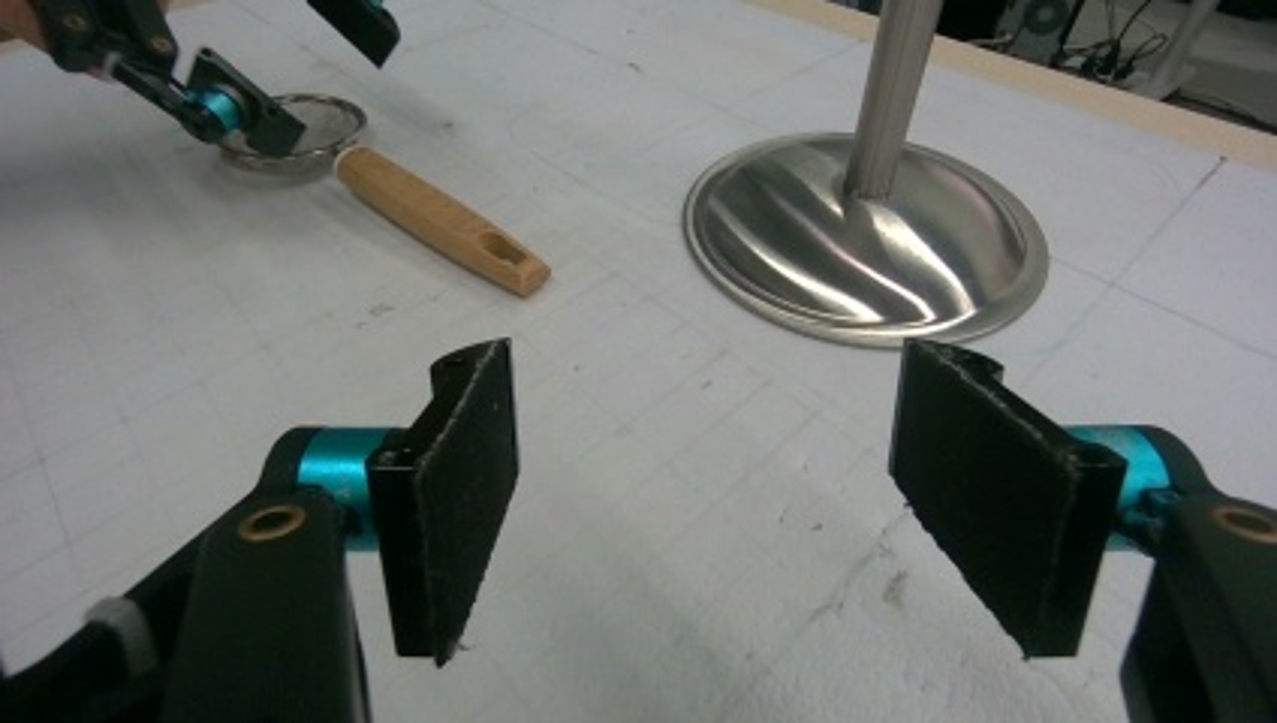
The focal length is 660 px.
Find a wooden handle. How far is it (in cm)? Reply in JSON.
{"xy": [405, 200], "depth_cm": 27.2}
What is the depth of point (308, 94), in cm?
37.0
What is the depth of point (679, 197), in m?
0.297
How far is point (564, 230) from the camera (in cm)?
28.2
